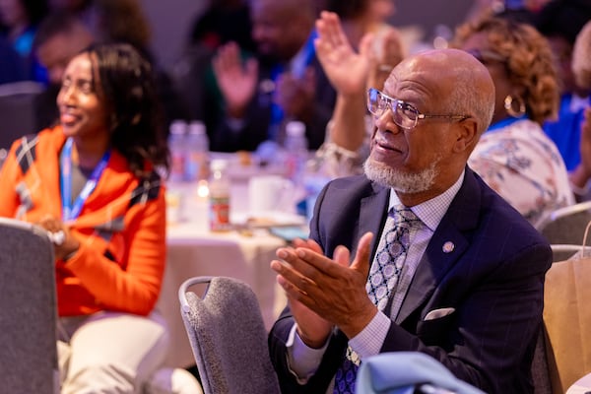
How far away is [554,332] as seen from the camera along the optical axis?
4.73 m

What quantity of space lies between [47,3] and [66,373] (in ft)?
33.6

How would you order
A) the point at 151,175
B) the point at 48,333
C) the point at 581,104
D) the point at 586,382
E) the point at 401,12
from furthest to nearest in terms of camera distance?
the point at 401,12 → the point at 581,104 → the point at 151,175 → the point at 48,333 → the point at 586,382

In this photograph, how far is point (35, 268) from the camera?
17.1ft

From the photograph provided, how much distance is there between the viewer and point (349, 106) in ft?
24.3

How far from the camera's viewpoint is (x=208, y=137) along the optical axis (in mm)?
12292

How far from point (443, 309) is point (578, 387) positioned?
395 mm

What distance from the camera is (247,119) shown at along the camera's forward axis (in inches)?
439

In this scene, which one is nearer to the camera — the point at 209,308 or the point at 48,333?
the point at 209,308

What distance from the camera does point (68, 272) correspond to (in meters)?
6.41

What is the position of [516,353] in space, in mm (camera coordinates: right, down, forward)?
(496, 350, 4372)

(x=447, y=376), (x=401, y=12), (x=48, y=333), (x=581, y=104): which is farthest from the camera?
(x=401, y=12)

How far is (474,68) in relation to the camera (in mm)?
4643

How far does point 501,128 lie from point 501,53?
26cm

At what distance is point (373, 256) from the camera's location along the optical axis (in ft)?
15.7

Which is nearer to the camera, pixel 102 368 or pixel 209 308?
pixel 209 308

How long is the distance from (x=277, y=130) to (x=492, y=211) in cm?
593

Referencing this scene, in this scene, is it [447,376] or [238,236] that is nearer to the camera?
[447,376]

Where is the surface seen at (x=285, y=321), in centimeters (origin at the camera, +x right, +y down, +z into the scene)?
(-3, 31, 485)

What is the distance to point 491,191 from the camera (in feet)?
15.6

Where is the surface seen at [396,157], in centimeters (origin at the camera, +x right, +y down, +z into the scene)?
(24, -9, 464)

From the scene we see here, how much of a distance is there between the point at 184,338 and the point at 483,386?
3.28 metres

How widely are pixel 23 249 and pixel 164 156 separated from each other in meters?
1.84
